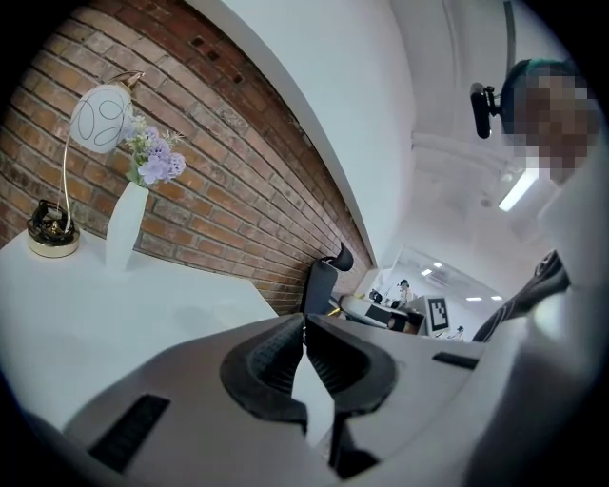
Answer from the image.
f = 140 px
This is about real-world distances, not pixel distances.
The direct distance between the point at (x=269, y=119) and the point at (x=198, y=147) works out to 276 mm.
The point at (x=411, y=205) has a depth from the camera of 2727 mm.
Seen from the camera, the point at (x=269, y=119) lies at a depth of 427 mm.
Measured from the camera, the closer of the point at (x=198, y=147) and the point at (x=329, y=157) is the point at (x=198, y=147).
